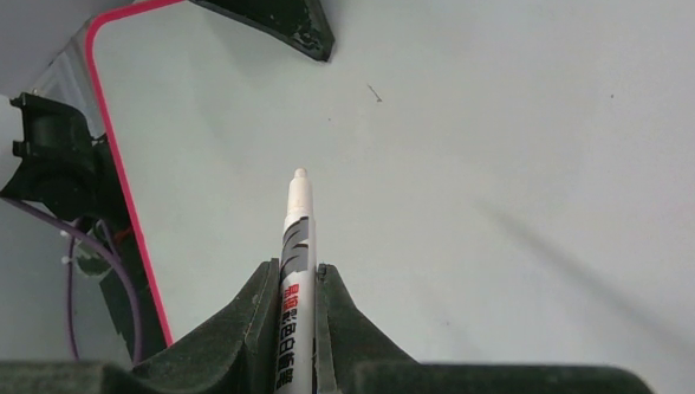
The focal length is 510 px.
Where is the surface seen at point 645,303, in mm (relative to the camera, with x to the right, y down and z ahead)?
(130, 46, 228)

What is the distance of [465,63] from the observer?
0.783ft

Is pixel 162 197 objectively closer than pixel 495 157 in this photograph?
No

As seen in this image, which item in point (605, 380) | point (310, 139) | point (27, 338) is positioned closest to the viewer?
point (605, 380)

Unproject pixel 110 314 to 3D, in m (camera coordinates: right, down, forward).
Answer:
(-0.239, 0.118, 0.499)

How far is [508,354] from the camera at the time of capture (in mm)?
253

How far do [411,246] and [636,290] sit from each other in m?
0.101

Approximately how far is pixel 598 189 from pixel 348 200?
0.118 m

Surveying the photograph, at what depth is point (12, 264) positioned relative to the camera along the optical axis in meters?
0.600

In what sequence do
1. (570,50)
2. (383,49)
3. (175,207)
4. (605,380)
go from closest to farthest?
(605,380), (570,50), (383,49), (175,207)

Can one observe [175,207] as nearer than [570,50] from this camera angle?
No

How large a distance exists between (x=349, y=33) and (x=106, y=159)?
0.316m

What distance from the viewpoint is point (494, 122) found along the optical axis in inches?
9.41

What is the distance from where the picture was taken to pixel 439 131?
24.8cm

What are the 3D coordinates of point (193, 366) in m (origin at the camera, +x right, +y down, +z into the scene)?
(-0.023, 0.025, 0.074)

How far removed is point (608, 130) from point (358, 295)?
146mm

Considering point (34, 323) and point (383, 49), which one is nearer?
point (383, 49)

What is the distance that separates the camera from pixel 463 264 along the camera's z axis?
0.256 m

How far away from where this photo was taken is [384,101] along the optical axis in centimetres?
25.5

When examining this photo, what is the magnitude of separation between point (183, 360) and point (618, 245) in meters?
0.209

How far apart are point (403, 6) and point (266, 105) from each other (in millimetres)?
89

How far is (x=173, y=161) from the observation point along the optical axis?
308 millimetres

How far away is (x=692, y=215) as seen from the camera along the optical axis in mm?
218
